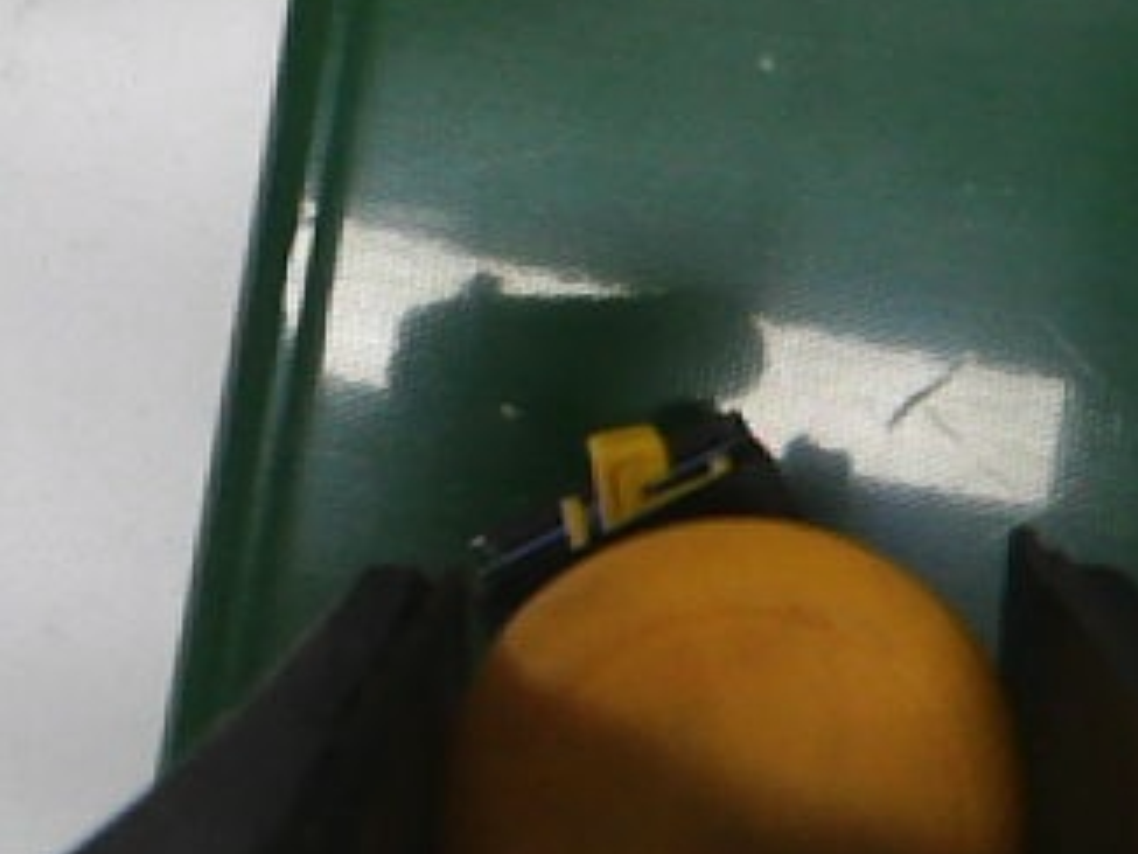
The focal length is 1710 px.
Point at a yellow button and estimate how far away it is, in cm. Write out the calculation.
Pixel: (737, 803)
Endpoints: (449, 827), (1017, 827)
Apparent size = 1017 − 449 = 568 px
Physical size ≈ 3.8 cm
Depth = focal length × physical size ÷ apparent size = 1710 × 3.8 ÷ 568 = 11.4 cm
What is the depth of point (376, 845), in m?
0.097
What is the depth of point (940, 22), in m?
0.196
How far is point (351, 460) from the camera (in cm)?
19.1
